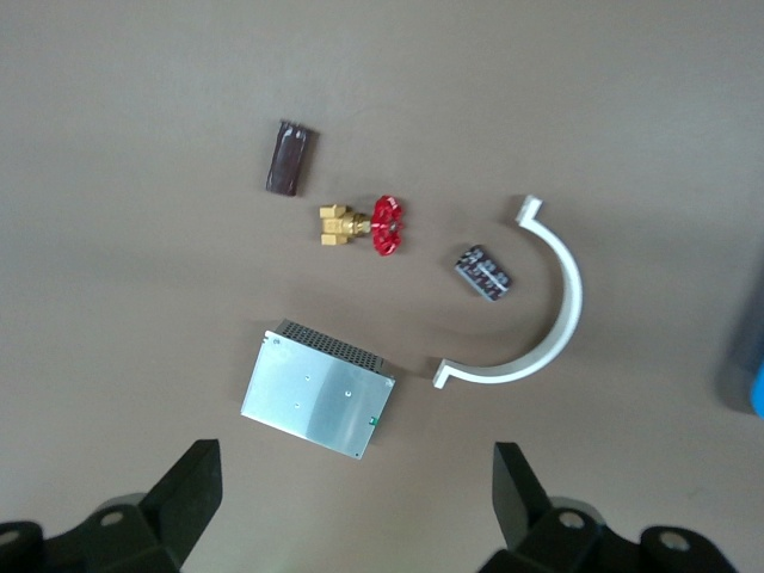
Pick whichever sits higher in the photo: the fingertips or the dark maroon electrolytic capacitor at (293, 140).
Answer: The dark maroon electrolytic capacitor at (293, 140).
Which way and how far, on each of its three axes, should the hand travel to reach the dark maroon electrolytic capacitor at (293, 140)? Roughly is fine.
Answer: 3 in to the left / 7 in up / 10 in forward.
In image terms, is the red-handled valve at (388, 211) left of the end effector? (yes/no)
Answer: No.
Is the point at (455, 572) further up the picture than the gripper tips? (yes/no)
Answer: No.
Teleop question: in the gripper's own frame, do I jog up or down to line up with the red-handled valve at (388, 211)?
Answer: Up.
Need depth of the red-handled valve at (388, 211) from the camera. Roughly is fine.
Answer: 15 in.
